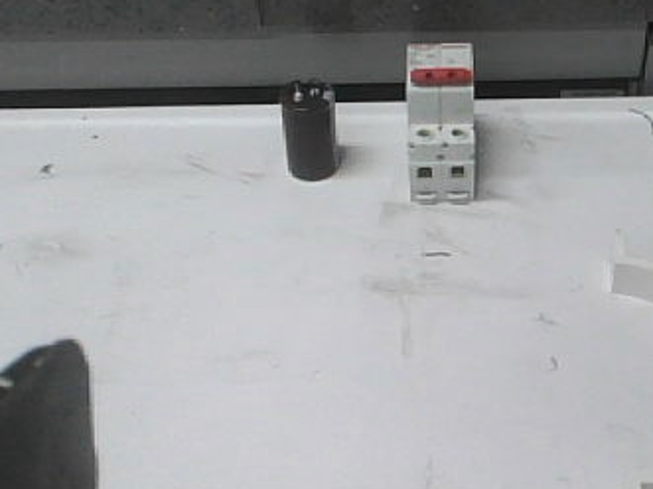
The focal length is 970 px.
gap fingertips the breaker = 393 millimeters
